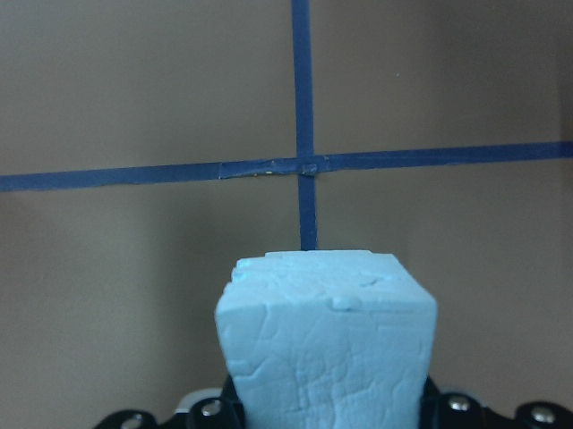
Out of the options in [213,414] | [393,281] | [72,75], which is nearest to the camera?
[213,414]

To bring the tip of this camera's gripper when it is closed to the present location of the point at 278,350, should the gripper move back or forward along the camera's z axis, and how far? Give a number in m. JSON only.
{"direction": "back", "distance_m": 0.034}

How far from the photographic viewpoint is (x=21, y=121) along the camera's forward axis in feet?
0.766

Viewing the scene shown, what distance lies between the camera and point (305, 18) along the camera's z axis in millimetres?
233

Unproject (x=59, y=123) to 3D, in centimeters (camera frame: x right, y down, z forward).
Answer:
(-12.9, -5.2, 23.4)

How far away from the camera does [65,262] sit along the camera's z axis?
23.9 cm

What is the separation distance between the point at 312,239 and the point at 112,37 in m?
0.160

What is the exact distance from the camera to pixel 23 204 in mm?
236

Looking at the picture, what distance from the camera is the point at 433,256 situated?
24.4 centimetres

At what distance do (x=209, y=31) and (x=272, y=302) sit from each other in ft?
0.569

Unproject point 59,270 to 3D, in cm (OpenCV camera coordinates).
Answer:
(-13.2, 3.1, 24.0)

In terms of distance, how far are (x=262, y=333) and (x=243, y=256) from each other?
118 mm

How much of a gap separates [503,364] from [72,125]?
0.946 ft

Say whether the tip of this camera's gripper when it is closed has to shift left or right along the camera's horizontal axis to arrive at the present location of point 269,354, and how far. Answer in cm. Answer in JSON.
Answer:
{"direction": "left", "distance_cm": 1.8}

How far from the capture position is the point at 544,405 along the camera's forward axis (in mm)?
110

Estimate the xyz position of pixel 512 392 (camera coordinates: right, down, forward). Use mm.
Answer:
(136, 107, 251)

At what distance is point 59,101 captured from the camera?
0.233 meters

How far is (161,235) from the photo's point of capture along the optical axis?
0.786 feet

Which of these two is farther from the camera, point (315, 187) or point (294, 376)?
point (315, 187)

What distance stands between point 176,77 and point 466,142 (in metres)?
0.170

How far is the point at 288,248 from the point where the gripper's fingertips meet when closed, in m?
0.091

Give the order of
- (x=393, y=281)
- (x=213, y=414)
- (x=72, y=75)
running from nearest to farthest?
(x=213, y=414) < (x=393, y=281) < (x=72, y=75)

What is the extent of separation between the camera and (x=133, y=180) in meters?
0.237

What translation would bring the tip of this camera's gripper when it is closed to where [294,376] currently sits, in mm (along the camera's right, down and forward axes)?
(-11, -8, -32)

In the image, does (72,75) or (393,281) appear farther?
(72,75)

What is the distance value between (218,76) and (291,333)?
163 millimetres
